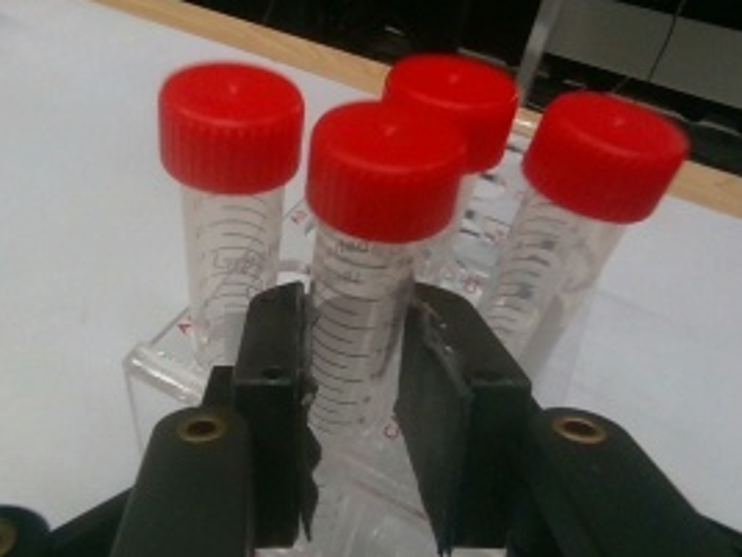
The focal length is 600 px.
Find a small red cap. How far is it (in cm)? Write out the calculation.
Position in the image: (228, 103)
Edges: (161, 128), (300, 128)
Apparent span = 300 - 161 = 139 px
True span ~ 1.9 cm
Depth = focal length * true span / apparent span = 600 * 1.9 / 139 = 8.2 cm
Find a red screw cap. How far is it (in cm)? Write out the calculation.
Position in the image: (388, 156)
Edges: (310, 155), (455, 191)
Apparent span = sqrt((455 - 310)**2 + (191 - 155)**2) = 149 px
True span ~ 1.6 cm
Depth = focal length * true span / apparent span = 600 * 1.6 / 149 = 6.4 cm
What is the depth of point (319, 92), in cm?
37.4
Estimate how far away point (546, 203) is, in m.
0.091
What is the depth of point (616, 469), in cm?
6.2
